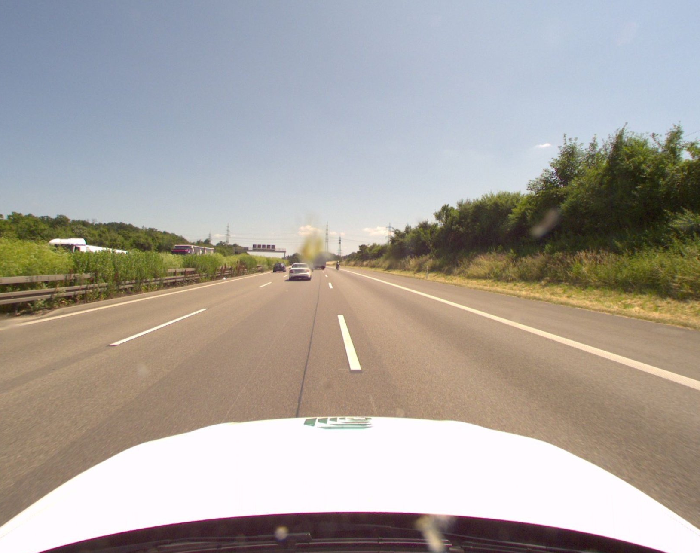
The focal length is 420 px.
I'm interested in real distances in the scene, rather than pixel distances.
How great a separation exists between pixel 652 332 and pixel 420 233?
48.9m

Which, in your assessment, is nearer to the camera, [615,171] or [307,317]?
[307,317]

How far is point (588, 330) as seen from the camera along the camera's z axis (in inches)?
365

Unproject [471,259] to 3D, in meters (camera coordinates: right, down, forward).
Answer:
(9.97, -1.44, 35.09)

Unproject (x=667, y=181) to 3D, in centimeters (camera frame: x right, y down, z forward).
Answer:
(1347, -402, 1825)

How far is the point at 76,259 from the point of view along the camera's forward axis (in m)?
14.8

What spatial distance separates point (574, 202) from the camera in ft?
76.0

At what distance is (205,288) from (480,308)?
1815 cm

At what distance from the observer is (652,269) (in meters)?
15.4

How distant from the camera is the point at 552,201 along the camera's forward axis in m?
28.1

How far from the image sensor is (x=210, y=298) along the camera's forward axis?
18.3m

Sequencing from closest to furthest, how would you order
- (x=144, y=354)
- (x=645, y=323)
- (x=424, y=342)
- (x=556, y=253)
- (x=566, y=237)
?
1. (x=144, y=354)
2. (x=424, y=342)
3. (x=645, y=323)
4. (x=556, y=253)
5. (x=566, y=237)

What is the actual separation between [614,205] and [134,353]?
73.2ft

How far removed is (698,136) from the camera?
17592 mm

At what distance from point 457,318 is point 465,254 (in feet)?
90.4

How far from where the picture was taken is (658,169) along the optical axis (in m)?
20.2

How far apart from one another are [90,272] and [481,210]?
32707 millimetres

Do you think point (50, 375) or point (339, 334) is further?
point (339, 334)

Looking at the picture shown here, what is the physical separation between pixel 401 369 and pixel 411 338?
2.43 metres

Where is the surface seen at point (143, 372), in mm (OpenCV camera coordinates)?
(-2918, 1325, 5799)

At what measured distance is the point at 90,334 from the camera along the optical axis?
29.7ft

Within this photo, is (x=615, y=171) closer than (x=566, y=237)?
Yes

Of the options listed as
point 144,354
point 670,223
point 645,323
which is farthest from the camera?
point 670,223
